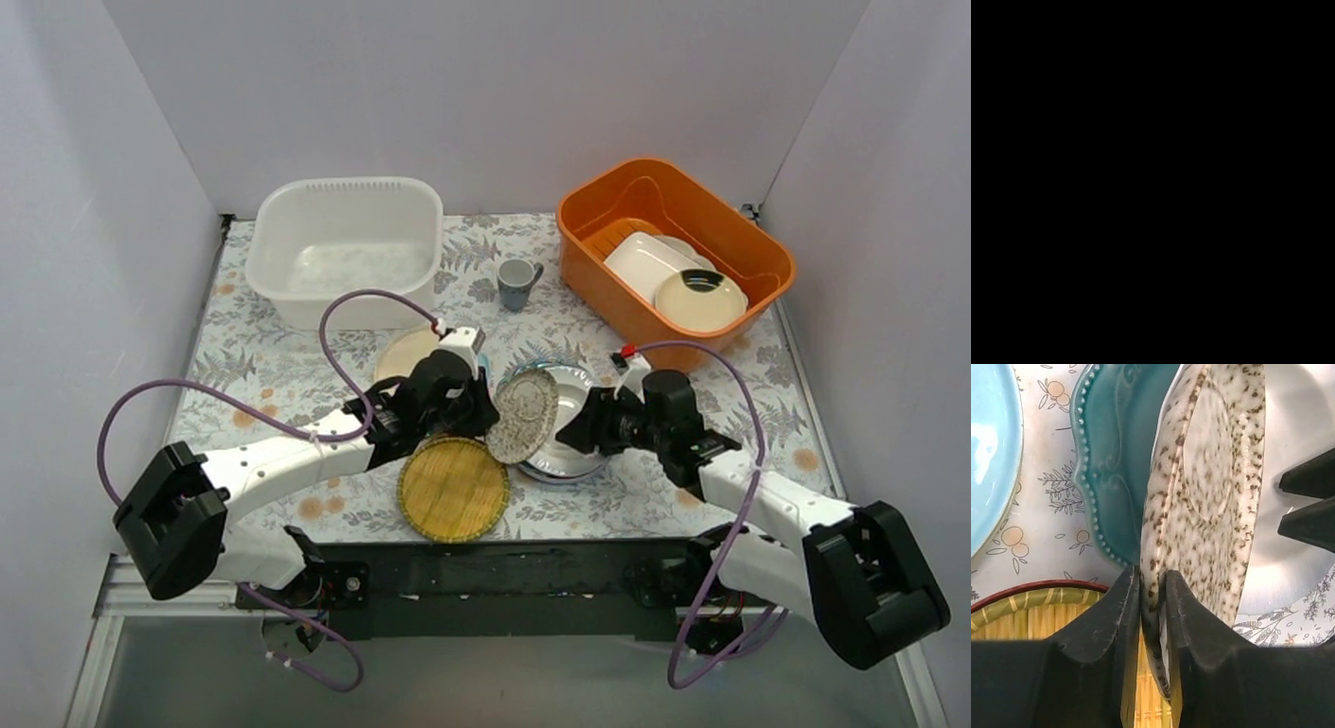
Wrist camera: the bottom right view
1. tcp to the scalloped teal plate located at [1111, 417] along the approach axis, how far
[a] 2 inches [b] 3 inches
b
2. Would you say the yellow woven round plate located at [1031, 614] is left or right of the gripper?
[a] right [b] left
b
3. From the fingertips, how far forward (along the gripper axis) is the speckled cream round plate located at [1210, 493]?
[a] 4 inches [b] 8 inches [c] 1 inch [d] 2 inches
d
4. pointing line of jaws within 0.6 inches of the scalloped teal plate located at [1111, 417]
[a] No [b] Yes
a
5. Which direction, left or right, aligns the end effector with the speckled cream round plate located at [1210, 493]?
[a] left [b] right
b
